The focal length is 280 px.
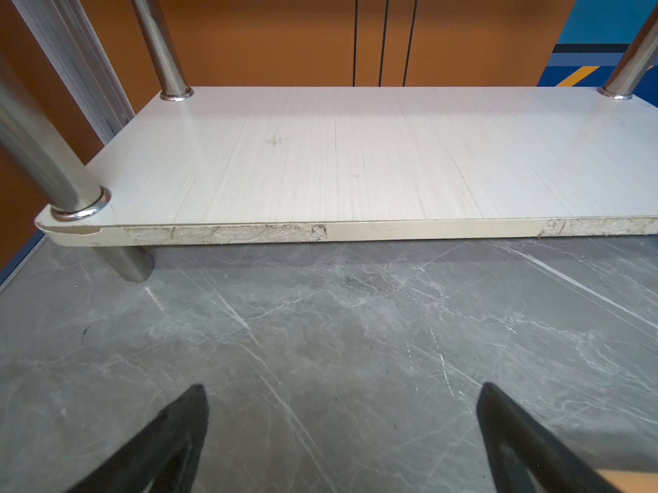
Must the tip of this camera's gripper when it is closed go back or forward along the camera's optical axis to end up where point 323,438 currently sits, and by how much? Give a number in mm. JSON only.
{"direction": "forward", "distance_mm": 57}

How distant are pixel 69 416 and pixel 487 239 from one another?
1.014 feet

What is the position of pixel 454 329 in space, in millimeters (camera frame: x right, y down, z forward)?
(87, 53, 187)

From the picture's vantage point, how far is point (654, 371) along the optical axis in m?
0.16

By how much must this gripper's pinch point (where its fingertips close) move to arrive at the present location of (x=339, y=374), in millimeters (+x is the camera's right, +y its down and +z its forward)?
(3, 24, 77)

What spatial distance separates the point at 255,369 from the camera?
176 mm

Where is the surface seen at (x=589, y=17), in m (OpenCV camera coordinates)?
(0.341, -0.280, 0.338)

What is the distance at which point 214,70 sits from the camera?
38.0cm

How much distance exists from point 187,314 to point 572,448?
24.4cm

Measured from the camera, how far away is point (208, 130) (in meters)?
0.24

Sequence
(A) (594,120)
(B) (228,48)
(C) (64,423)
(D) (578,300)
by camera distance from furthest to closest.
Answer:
(B) (228,48) > (A) (594,120) > (D) (578,300) > (C) (64,423)

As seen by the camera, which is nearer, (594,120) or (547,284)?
(547,284)

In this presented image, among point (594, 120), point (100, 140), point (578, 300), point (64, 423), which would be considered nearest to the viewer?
point (64, 423)

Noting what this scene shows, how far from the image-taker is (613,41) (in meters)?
0.36

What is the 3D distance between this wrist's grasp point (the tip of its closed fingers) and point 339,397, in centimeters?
7.6

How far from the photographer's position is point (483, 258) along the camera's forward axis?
8.84 inches

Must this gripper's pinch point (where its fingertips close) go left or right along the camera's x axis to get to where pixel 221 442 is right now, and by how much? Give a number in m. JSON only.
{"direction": "left", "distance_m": 0.061}

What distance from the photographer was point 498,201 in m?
0.17

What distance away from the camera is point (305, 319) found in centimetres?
19.6

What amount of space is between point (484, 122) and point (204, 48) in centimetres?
35.0

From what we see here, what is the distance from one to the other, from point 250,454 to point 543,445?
0.450 ft

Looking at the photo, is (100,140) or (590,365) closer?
(590,365)

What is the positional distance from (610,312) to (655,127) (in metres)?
0.17

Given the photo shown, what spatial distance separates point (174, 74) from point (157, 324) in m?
0.22

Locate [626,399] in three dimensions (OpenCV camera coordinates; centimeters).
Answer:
(17.6, 8.4, 15.5)

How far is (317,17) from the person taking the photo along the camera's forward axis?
13.34 inches

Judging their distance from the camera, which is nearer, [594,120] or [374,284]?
[374,284]
